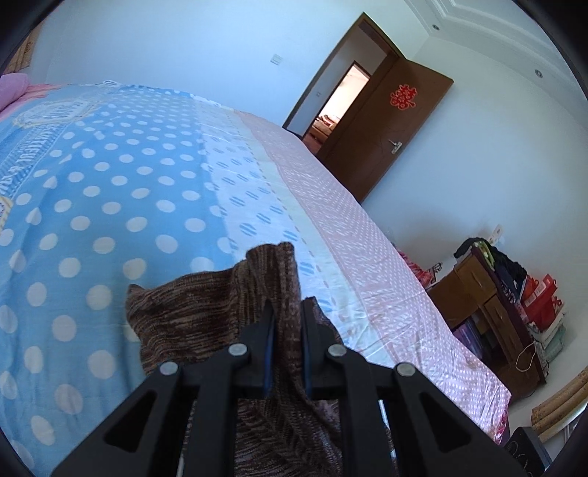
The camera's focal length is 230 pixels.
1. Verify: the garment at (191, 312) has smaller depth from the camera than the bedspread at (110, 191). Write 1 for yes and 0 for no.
1
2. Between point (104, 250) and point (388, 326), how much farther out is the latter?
By about 179 mm.
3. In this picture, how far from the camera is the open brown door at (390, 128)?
That's 1940 mm.
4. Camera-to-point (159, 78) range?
The camera is 1170 mm from point (159, 78).
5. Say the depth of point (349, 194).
Around 839 mm.
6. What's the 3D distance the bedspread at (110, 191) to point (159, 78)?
approx 1734 mm
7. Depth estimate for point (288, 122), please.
Approximately 2156 mm.
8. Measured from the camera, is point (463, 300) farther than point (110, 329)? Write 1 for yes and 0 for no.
1
